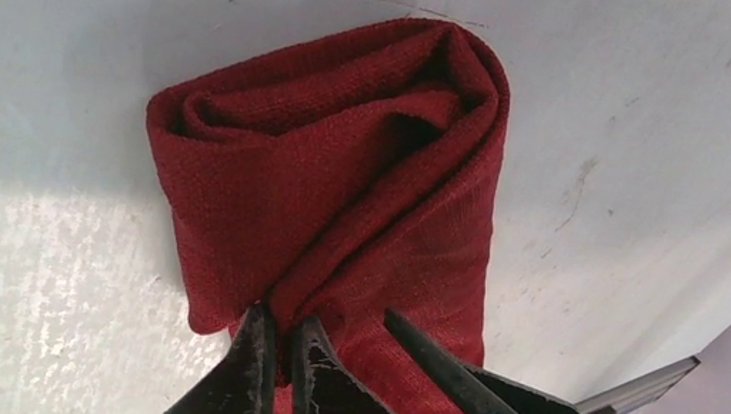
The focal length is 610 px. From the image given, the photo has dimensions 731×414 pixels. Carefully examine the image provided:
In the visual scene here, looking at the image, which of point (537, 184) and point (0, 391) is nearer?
point (0, 391)

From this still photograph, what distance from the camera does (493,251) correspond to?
25.7 centimetres

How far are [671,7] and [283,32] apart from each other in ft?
0.465

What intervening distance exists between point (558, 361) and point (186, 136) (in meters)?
0.386

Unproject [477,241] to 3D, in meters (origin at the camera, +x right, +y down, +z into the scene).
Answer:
(0.032, 0.011, 0.185)

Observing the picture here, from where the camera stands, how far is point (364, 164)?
0.146 meters

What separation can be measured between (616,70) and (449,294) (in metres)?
0.095

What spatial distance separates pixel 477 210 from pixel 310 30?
6.8 centimetres

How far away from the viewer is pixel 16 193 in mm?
115

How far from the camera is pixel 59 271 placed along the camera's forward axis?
0.437 feet

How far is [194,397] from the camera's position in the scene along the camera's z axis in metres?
0.086

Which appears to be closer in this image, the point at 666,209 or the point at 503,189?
the point at 503,189

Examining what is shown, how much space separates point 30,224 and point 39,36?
0.042 meters

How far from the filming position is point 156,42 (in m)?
0.113

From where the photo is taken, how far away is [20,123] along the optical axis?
0.106 meters

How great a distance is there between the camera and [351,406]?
0.280ft

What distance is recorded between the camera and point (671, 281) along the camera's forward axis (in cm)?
46.3

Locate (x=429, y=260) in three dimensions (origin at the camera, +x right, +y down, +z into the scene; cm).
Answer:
(1.7, 1.5, 17.2)

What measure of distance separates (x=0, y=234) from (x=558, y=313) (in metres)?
0.313

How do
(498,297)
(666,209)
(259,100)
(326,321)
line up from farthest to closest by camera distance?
(666,209) > (498,297) > (326,321) > (259,100)

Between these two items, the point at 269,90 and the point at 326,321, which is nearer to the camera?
the point at 269,90

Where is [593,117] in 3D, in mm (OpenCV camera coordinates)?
(79, -31, 229)

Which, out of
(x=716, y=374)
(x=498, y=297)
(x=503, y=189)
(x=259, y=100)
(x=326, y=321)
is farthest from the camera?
(x=716, y=374)
